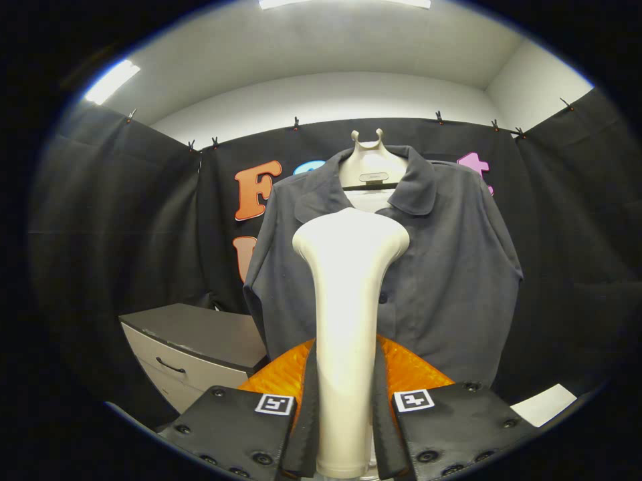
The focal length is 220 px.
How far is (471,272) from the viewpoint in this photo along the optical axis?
28.8 cm

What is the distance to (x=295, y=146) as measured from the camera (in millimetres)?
1149

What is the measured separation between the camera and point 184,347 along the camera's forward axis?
14.91 inches

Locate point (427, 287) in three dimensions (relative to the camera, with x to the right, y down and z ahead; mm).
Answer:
(164, 83, 303)

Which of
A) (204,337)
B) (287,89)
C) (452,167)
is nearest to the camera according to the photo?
(452,167)

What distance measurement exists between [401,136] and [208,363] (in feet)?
4.411

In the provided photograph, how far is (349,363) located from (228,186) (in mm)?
1335

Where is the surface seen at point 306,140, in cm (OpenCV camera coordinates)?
(-9.6, -65.8, 114.0)

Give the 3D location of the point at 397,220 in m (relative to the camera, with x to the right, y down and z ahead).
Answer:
(0.122, -0.039, 0.336)

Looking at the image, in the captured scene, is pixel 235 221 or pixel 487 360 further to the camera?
pixel 235 221

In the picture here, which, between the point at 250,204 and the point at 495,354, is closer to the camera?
the point at 495,354

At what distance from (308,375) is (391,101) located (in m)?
1.741

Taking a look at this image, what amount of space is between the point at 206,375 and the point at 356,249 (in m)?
0.499

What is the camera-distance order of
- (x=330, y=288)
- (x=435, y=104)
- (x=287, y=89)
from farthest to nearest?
(x=287, y=89), (x=435, y=104), (x=330, y=288)

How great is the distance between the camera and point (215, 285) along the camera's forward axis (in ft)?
3.939

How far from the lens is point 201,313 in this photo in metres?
0.634

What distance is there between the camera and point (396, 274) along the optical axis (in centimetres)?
32.3

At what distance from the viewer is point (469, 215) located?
30.8cm

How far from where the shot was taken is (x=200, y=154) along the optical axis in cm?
126.9

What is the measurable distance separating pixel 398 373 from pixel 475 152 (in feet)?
4.313

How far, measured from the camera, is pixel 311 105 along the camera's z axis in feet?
4.238

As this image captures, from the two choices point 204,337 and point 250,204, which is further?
point 250,204

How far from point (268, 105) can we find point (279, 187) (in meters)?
1.472
